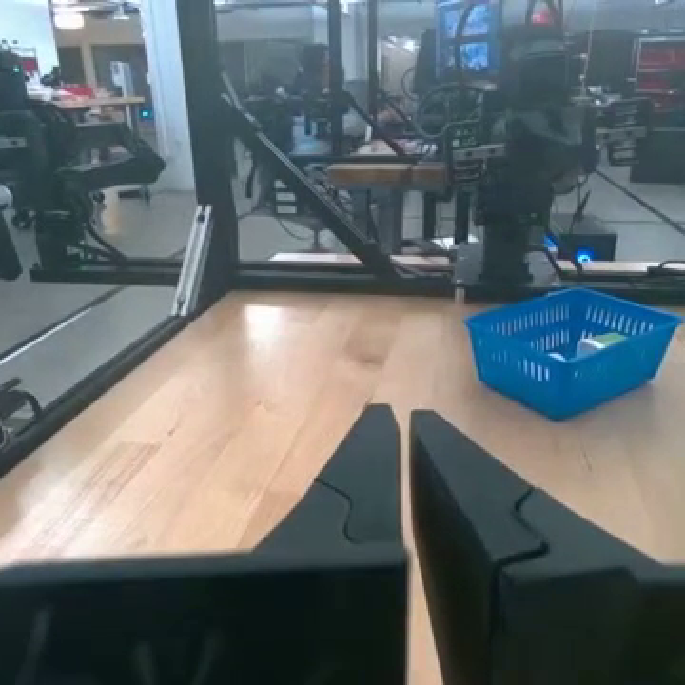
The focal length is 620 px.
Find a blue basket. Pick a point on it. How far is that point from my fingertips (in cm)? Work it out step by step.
Where the fingertips would meet: pixel (426, 443), depth ≈ 10.9 cm
Blue basket: pixel (613, 373), depth ≈ 48.3 cm
Ahead = object depth − fingertip depth = 48.3 − 10.9 = 37.4 cm
Right of the fingertips ≈ 18.3 cm
Down from the fingertips ≈ 0.9 cm
Distance = √(ahead² + right² + down²) = √(37.4² + 18.3² + 0.9²) = 41.6 cm
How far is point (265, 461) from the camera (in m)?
0.427
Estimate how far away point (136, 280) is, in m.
0.820
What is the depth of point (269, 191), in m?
0.790
